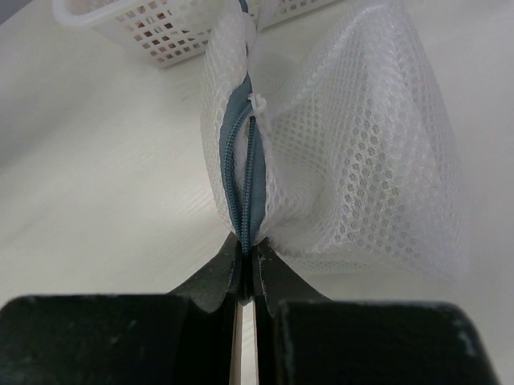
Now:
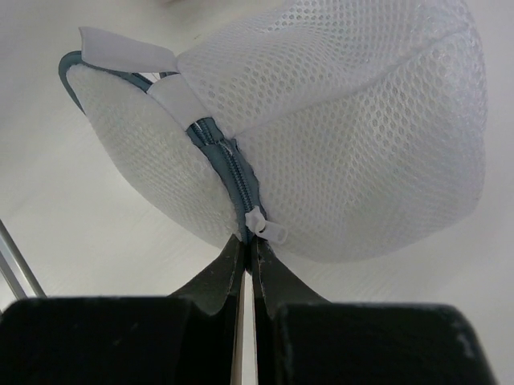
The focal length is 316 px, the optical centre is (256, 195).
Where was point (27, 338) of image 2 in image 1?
on the gripper
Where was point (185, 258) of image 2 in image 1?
hidden
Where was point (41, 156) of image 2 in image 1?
[30, 199]
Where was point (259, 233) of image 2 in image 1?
moved
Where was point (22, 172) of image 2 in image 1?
[11, 213]
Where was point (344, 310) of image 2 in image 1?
on the gripper
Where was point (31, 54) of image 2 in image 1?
[45, 109]
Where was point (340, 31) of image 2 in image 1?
hidden
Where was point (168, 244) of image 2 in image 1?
hidden
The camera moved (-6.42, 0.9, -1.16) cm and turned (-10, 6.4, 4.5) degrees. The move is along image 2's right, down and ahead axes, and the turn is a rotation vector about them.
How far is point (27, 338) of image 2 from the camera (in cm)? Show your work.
In image 1: it moves with the camera, so can't triangulate
Depth by eye ≈ 3.1 cm
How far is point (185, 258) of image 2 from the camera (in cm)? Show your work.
In image 1: hidden, so can't triangulate
Depth by eye ≈ 27.9 cm
